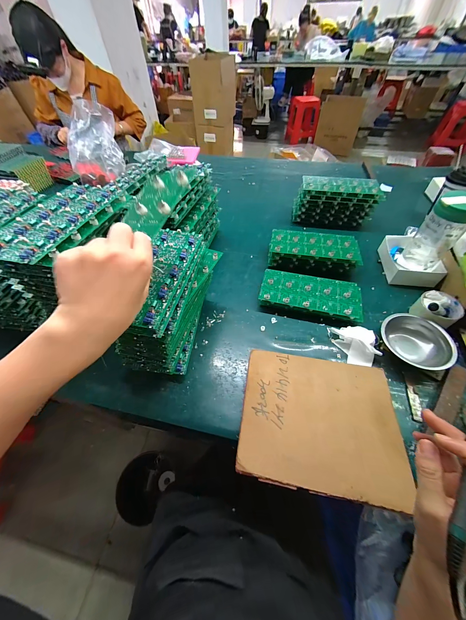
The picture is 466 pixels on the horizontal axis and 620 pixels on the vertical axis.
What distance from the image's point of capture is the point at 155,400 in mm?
434

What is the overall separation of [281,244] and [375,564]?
0.81 metres

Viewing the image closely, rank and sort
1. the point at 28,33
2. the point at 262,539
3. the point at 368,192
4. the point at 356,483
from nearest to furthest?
1. the point at 356,483
2. the point at 262,539
3. the point at 368,192
4. the point at 28,33

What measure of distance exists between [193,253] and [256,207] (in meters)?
0.59

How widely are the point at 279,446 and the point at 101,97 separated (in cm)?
193.7

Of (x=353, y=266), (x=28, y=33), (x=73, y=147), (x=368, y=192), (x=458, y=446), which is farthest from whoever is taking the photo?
(x=28, y=33)

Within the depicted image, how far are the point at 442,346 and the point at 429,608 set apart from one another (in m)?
0.40

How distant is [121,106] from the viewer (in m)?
1.36

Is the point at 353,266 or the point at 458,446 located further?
the point at 353,266

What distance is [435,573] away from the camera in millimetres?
212

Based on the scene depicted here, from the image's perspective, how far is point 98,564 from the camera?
31.22 inches

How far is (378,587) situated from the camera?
1.686ft

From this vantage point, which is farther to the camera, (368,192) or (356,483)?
(368,192)

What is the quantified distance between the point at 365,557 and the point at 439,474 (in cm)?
56.9

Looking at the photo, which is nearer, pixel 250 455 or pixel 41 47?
pixel 250 455

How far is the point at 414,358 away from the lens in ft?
1.58

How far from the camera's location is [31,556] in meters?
0.82

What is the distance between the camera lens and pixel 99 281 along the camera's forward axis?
0.611ft

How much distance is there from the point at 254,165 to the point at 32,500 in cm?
179.1

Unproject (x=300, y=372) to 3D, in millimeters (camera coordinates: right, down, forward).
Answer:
(132, 123, 440)

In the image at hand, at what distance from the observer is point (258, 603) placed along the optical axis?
23.0cm

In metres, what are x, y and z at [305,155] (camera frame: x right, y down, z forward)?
(0.655, -1.408, 2.041)

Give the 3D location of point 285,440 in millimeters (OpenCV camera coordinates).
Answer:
(87, 216, 371)
